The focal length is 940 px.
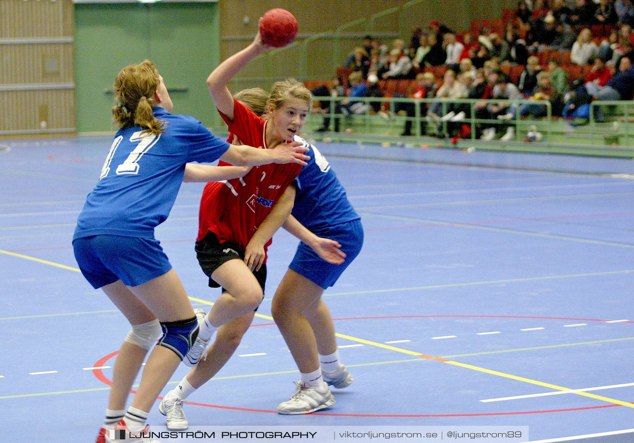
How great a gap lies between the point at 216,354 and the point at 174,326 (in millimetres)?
627

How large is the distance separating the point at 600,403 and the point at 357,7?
1145 inches

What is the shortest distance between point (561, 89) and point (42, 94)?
52.7 feet

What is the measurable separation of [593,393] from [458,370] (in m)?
0.77

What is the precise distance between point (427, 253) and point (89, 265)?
18.2 ft

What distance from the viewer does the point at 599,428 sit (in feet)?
13.7

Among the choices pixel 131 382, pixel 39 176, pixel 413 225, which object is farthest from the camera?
pixel 39 176

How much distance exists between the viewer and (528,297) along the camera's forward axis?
7.09m

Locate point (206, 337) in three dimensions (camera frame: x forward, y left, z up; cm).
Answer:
(442, 52, -54)

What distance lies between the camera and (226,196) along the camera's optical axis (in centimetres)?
459

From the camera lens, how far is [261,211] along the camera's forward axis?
459 cm

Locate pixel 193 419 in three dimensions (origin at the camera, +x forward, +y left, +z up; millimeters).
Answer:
(4406, 576, -927)

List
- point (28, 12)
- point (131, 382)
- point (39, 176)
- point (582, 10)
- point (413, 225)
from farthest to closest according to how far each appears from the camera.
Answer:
1. point (28, 12)
2. point (582, 10)
3. point (39, 176)
4. point (413, 225)
5. point (131, 382)

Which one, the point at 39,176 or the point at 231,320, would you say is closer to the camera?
the point at 231,320

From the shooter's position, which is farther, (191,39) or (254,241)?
(191,39)

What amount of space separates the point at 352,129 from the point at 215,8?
8027mm

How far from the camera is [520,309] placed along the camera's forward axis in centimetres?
669

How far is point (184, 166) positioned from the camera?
4129mm

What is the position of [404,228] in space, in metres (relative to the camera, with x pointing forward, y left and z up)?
(10.80, -1.01, -0.08)

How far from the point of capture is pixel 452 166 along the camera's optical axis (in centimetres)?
1786

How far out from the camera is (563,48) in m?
23.1

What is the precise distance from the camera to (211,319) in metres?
4.36

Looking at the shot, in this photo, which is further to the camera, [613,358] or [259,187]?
[613,358]
